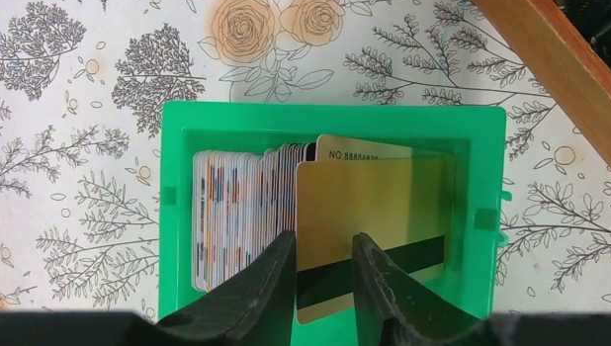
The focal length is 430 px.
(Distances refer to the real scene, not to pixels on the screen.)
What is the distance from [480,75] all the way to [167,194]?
152mm

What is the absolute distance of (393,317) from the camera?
0.07m

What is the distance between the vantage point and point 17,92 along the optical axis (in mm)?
278

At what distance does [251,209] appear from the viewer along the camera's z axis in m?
0.15

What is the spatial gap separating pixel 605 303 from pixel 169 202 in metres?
0.20

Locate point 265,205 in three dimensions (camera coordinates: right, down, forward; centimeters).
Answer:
(-1.4, 1.2, 15.3)

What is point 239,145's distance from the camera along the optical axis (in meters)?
0.16

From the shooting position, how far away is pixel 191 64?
245 mm

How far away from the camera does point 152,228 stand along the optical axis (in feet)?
0.83

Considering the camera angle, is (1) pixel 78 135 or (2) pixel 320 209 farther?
(1) pixel 78 135

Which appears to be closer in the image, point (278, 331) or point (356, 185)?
point (278, 331)

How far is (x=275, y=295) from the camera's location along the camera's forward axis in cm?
9.3

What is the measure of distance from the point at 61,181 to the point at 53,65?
0.233 ft

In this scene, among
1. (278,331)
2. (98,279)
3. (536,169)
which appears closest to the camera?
(278,331)

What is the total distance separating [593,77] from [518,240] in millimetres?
84

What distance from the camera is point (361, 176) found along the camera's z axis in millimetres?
146

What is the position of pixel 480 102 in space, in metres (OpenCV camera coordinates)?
(0.084, -0.034, 0.204)

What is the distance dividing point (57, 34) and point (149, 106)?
0.257 ft

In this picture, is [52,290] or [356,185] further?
[52,290]

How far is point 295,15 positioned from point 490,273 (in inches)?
6.42

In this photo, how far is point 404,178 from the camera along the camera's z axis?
0.523ft

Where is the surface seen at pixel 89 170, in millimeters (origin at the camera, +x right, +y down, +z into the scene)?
(-131, -1, 265)

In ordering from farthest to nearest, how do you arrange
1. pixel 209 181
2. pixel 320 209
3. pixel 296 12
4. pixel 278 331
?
pixel 296 12 → pixel 209 181 → pixel 320 209 → pixel 278 331
